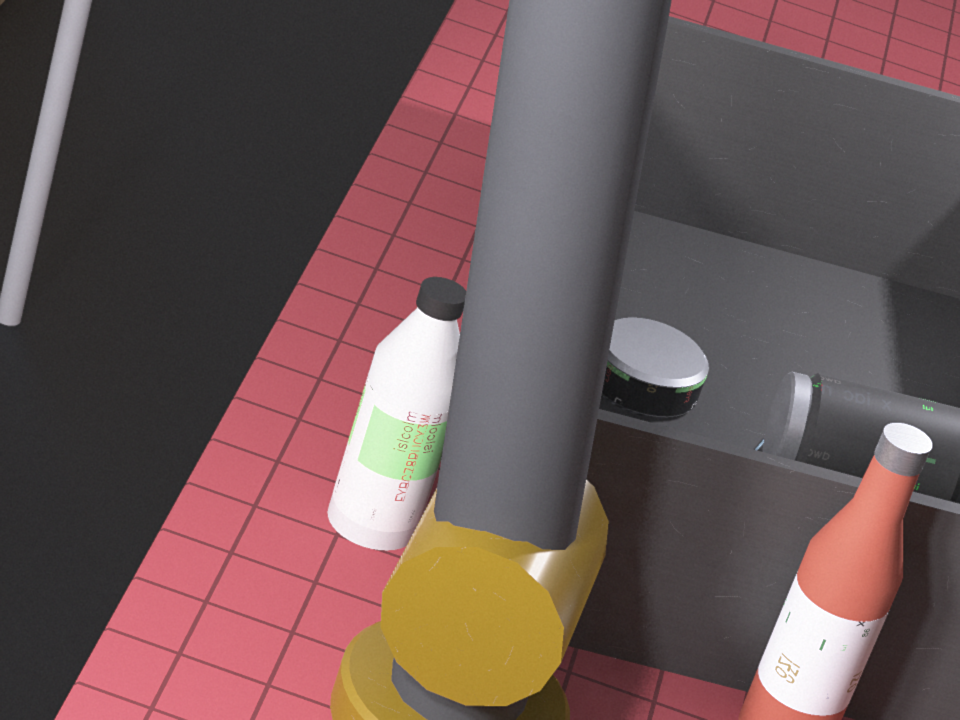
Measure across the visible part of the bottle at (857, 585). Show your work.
True span ≈ 5.9 cm
Edges: (801, 562), (892, 600)
Span in pixels = √((892 - 801)² + (600 - 562)²) = 99 px
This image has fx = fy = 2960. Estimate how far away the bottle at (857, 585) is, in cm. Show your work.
Distance = focal length · true span / span in pixels = 2960 · 5.9 / 99 = 176.4 cm
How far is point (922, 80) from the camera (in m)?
2.749
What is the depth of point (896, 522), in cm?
176.0
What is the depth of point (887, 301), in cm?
236.5
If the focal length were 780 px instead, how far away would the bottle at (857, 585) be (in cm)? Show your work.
Distance = focal length · true span / span in pixels = 780 · 5.9 / 99 = 46.5 cm
